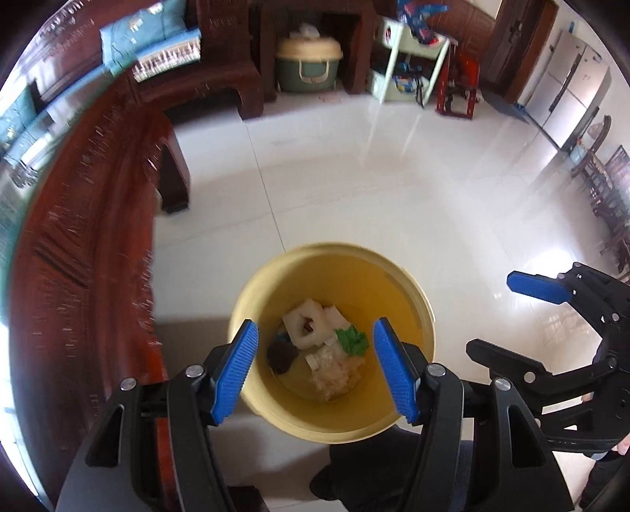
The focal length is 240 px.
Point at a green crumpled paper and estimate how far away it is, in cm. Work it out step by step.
Position in the image: (353, 340)
Edge pixels: (341, 346), (366, 336)
Size in pixels = √((366 - 341)² + (346 - 336)²) = 27 px
True size ≈ 5.8 cm
Depth = focal length × true size / size in pixels = 240 × 5.8 / 27 = 51.6 cm
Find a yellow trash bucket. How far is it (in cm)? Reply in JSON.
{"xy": [410, 284], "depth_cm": 33.8}
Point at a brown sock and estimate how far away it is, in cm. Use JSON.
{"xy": [282, 355], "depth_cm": 49.9}
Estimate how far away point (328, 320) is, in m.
0.52
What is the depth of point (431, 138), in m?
0.99
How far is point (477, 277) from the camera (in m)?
0.67
